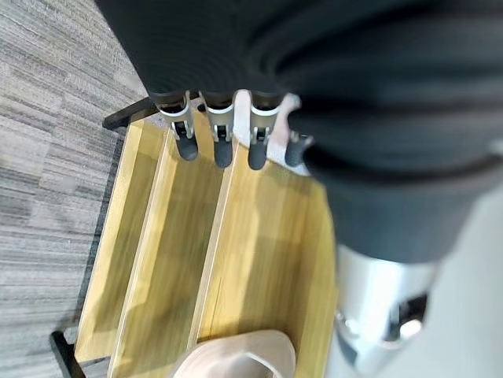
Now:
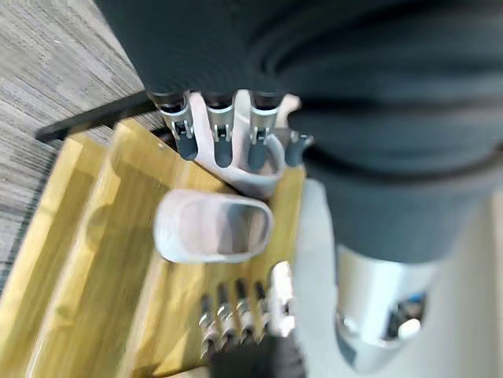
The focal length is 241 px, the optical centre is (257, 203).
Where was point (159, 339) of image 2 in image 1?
[219, 304]
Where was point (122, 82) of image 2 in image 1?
hidden
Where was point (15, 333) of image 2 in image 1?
[106, 291]
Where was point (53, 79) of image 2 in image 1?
[110, 68]
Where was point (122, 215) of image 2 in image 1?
[181, 194]
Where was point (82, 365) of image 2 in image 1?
[160, 319]
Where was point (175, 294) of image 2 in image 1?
[231, 267]
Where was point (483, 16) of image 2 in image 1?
on the gripper
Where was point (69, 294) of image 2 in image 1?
[145, 262]
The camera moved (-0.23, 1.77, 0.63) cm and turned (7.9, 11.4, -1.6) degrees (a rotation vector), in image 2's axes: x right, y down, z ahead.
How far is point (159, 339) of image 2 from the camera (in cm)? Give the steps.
In image 1: (219, 304)
Lens distortion: small
Corrected for the turn = (219, 304) rotated by (-7.9, -11.4, 1.6) degrees = (159, 351)
Shift in y = 351 - 339 = 12 px
Pixels from centre = 351 - 203 = 148 px
Depth = (focal length * move down - pixels from centre * move ahead) / shift = (241 * 1.77 - 148 * 0.63) / 12 = (426.57 - 93.24) / 12 = 333.33 / 12 = 27.8 cm
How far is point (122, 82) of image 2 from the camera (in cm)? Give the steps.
In image 1: hidden, so can't triangulate
Estimated depth ~ 65.2 cm
